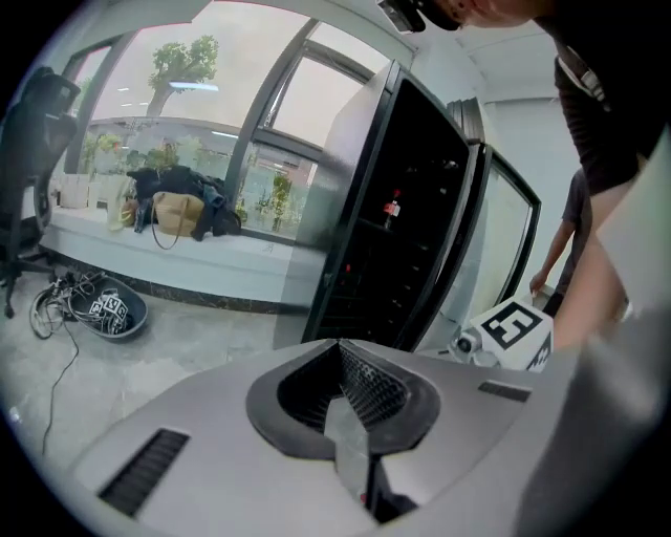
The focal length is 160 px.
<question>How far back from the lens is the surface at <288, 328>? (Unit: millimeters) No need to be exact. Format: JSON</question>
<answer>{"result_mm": 468}</answer>
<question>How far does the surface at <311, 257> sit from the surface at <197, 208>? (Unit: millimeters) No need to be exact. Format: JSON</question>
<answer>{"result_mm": 683}</answer>
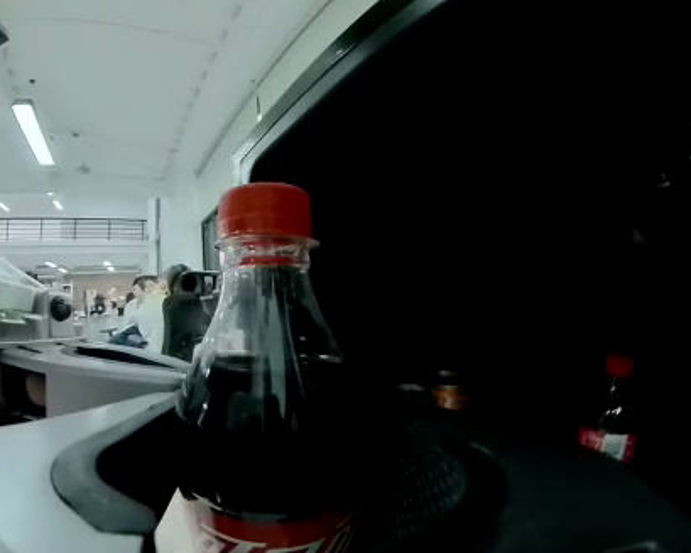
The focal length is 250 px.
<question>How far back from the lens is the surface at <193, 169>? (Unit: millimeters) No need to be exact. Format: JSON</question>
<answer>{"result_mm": 2672}</answer>
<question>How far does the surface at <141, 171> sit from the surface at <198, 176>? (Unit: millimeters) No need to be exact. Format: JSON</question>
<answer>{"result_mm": 1076}</answer>
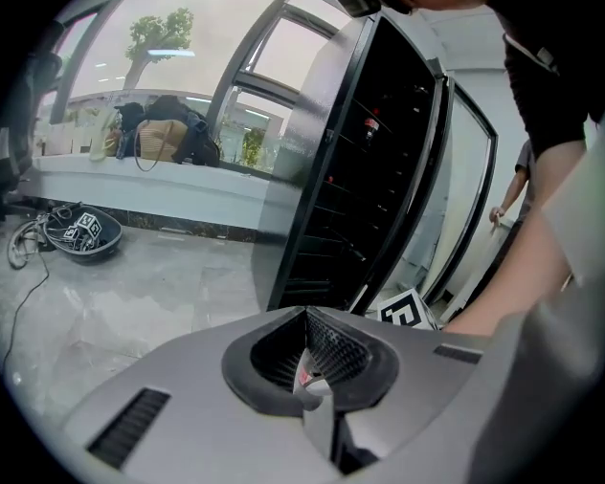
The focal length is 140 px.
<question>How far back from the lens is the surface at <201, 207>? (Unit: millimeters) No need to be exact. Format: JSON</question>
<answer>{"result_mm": 685}</answer>
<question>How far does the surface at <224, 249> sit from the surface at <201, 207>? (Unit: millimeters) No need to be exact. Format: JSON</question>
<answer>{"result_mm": 266}</answer>
